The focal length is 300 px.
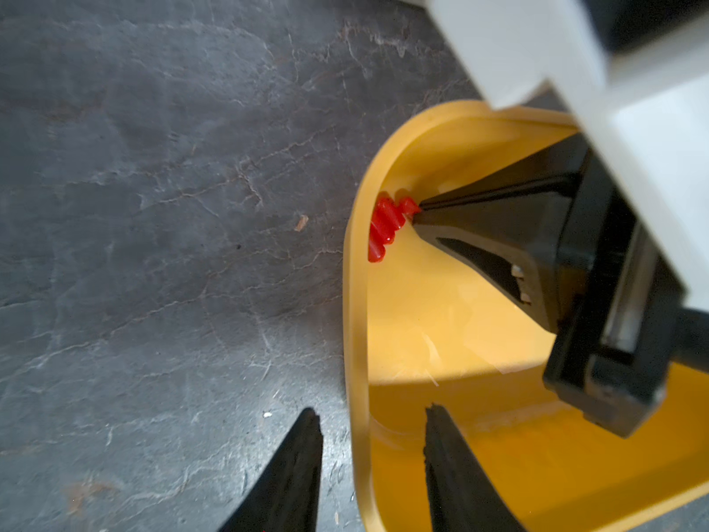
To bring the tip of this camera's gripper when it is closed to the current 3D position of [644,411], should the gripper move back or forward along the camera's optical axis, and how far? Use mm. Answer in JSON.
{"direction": "back", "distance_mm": 30}

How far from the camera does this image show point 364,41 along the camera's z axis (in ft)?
0.52

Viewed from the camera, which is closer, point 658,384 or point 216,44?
point 658,384

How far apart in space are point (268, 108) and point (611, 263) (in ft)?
0.49

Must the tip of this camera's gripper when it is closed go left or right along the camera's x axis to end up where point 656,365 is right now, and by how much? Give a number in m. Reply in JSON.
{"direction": "right", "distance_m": 0.063}

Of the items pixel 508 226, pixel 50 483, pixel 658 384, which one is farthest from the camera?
pixel 50 483

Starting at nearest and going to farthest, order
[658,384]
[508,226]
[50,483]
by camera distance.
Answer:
[658,384], [508,226], [50,483]

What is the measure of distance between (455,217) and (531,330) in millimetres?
109

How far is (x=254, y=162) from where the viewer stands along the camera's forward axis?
0.15 meters

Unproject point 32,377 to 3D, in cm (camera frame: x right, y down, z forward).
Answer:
(-12.9, 4.2, 12.7)

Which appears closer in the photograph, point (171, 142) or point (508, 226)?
point (508, 226)

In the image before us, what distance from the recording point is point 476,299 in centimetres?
17.5

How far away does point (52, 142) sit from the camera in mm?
126

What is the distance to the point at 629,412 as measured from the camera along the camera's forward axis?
74 millimetres

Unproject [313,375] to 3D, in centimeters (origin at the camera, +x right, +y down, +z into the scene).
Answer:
(-2.0, 5.2, 15.6)

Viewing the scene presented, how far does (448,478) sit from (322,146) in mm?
140

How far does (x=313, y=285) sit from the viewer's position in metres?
0.15

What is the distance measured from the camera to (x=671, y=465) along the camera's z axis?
0.514 ft

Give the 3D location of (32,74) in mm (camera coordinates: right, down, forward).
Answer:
(-129, -72, 123)

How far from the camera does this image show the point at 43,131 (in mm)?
125

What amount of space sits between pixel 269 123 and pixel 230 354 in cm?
10.7

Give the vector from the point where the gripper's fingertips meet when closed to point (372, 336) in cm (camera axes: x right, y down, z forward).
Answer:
(0.6, -1.3, 6.3)

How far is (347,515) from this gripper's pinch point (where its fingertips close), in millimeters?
101

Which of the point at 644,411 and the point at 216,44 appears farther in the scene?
the point at 216,44

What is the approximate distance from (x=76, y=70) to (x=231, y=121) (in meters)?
0.06

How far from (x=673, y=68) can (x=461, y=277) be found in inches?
5.39

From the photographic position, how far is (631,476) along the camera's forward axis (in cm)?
15.5
